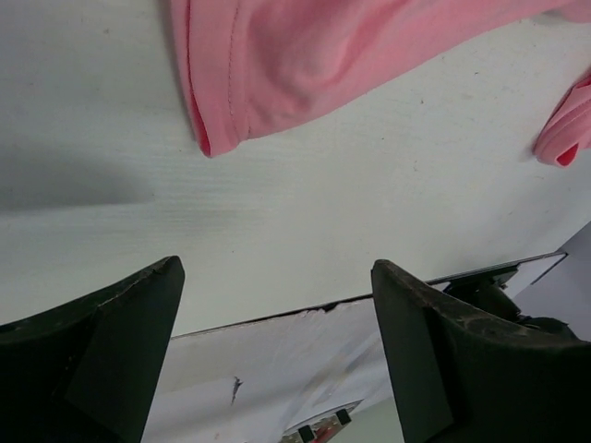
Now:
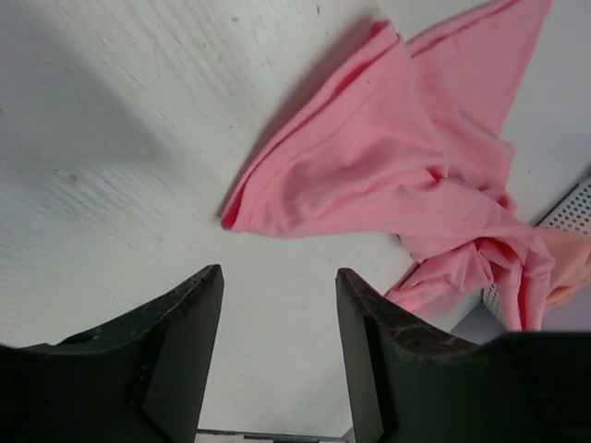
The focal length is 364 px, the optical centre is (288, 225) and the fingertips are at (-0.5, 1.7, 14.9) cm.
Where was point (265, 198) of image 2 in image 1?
[240, 89]
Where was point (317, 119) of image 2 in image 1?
out of view
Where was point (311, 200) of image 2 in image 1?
[303, 63]
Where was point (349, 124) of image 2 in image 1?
out of view
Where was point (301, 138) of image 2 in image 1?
out of view
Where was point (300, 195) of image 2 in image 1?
[282, 63]
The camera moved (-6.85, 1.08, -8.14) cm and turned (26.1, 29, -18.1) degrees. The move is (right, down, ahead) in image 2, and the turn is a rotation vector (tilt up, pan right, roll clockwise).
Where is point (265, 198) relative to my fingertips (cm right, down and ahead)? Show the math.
Same point in image 1: (240, 89)
Lens distortion: small
Corrected for the turn = (240, 89) rotated by (-26.1, -29, 18.1) degrees = (59, 212)
Parallax in x = 59 - 265 = -206 px
Pixels from centre = 59 - 288 = -229 px
Depth = (focal length * move right - pixels from centre * move ahead) / parallax = (364 * (-6.85) - (-229) * (-8.14)) / (-206) = (-2493.4 - 1864.06) / (-206) = -4357.46 / (-206) = 21.2 cm
Right of the camera = (x - centre x) * depth / focal length = (265 - 288) * 21.2 / 364 = -1.3 cm
Down from the camera = (y - centre y) * depth / focal length = (198 - 225) * 21.2 / 364 = -1.6 cm
Offset = (right, down, depth) - fingertips = (-1.3, -1.6, 21.2) - (-0.5, 1.7, 14.9) = (-0.8, -3.3, 6.3) cm
Between the fingers? no
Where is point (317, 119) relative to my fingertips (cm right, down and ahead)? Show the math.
Same point in image 1: out of view, so can't triangulate
Depth ~ 18.5 cm
Right of the camera = (x - centre x) * depth / focal length = (317 - 288) * 18.5 / 364 = 1.5 cm
Down from the camera = (y - centre y) * depth / focal length = (119 - 225) * 18.5 / 364 = -5.4 cm
Offset = (right, down, depth) - fingertips = (1.5, -5.4, 18.5) - (-0.5, 1.7, 14.9) = (2.0, -7.1, 3.6) cm
Between the fingers? no
